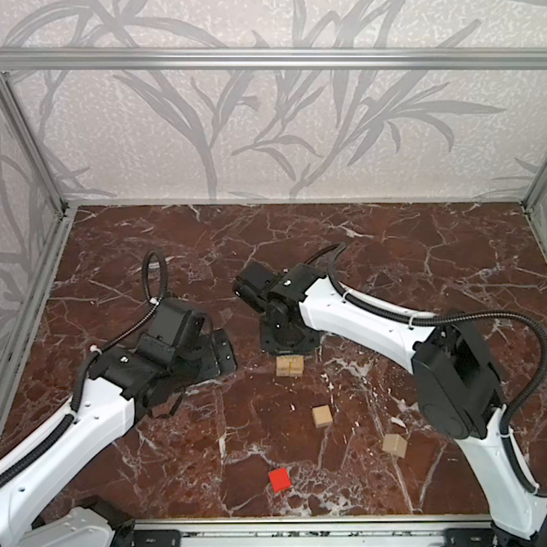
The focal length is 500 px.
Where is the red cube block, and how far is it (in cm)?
(280, 480), 81.9 cm
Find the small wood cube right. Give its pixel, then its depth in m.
(395, 443), 0.850 m
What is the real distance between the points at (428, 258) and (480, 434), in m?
0.615
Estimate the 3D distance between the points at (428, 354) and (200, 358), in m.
0.351
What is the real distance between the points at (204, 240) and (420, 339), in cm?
70.9
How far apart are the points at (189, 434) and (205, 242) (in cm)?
44.8
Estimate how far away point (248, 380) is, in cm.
94.4
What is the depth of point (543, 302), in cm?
106.5
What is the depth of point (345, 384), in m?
0.937
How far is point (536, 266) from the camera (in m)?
1.131
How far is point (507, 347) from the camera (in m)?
0.990
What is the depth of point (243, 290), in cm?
78.1
